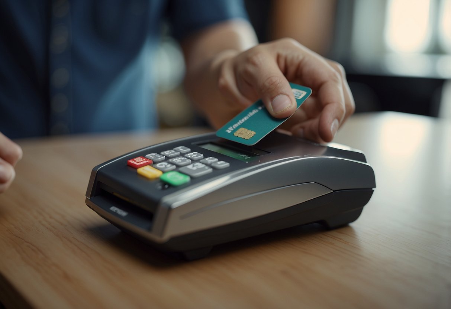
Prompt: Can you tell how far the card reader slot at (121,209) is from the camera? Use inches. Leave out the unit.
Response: 14.2

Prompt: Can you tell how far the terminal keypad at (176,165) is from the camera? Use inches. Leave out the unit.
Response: 14.7

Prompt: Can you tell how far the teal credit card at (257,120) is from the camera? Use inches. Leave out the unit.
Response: 16.6

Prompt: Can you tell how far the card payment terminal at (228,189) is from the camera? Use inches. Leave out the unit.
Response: 13.8

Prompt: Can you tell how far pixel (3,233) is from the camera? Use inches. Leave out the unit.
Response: 15.1

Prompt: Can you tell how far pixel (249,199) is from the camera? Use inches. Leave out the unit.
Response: 14.1

